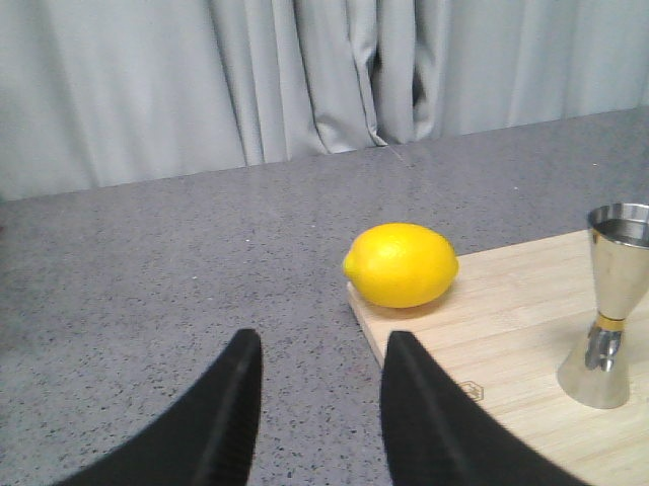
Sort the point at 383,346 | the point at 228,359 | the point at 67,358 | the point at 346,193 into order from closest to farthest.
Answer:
the point at 228,359
the point at 383,346
the point at 67,358
the point at 346,193

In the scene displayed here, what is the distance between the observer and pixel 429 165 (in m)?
0.67

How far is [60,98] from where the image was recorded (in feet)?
2.03

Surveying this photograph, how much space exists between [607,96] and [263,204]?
58.9cm

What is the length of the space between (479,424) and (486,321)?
0.31 meters

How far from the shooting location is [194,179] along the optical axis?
2.204 ft

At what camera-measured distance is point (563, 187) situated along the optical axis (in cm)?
58.9

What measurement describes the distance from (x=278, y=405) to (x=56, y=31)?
51.8cm

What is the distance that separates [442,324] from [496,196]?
258mm

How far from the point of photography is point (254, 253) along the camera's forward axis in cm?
50.5

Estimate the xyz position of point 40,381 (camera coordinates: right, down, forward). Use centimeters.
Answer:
(-21.0, 11.7, 37.2)

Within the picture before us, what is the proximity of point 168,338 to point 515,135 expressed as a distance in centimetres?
57.1

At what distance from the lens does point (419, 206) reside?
1.873 ft

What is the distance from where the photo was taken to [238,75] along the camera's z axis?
65.1 cm

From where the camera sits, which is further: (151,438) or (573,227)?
(573,227)

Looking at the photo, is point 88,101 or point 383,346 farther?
point 88,101

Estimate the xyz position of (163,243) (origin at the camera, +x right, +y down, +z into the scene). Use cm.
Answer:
(-17.2, 2.2, 53.3)

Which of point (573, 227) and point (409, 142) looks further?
point (409, 142)

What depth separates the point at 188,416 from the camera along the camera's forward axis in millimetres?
76

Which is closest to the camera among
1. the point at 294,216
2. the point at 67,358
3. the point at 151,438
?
the point at 151,438

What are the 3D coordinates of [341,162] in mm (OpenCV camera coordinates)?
(22, -84, 692)

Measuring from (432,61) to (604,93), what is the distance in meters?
0.32

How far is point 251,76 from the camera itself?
649 millimetres
